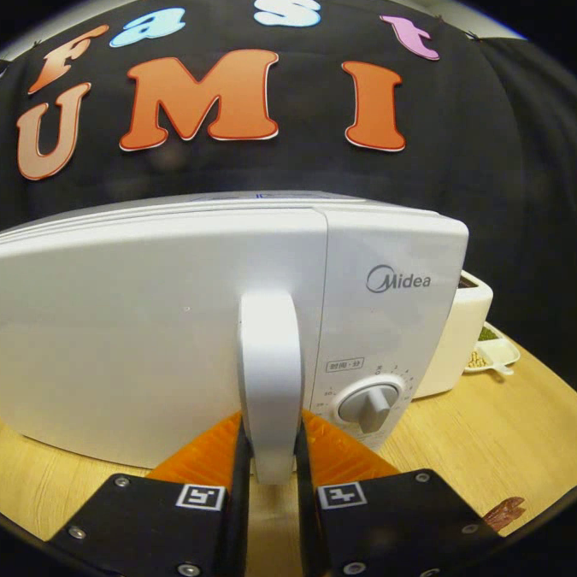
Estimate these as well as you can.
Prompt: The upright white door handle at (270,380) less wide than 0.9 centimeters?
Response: no

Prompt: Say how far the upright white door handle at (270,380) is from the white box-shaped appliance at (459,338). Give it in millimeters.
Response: 247 millimeters

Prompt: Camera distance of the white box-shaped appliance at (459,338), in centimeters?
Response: 23.9 centimeters

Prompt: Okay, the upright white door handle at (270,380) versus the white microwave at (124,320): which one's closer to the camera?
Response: the upright white door handle

